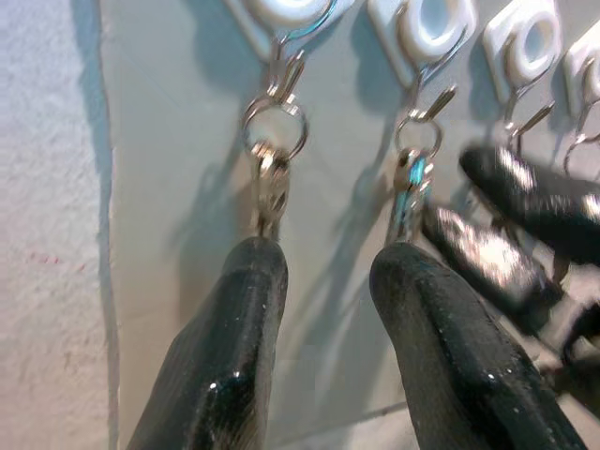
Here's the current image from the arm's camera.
Which is nearer to the camera, would you say: pixel (429, 85) or pixel (221, 45)? Answer: pixel (221, 45)
From where the camera is, is pixel (345, 341) the more distant one compared to pixel (293, 142)? True or false? Answer: true
how far pixel (96, 353) from pixel (468, 30)
(in cm) Digits only. Answer: 19.0
Tell me the distance between the camera and pixel (96, 353). (in cm) Digits only. Answer: 13.8
i need the depth for pixel (66, 314)
(in cm) Digits only. Answer: 12.9
Between pixel (345, 341) and pixel (429, 85), what's the distance? (in cm) Digits only. Answer: 12.3
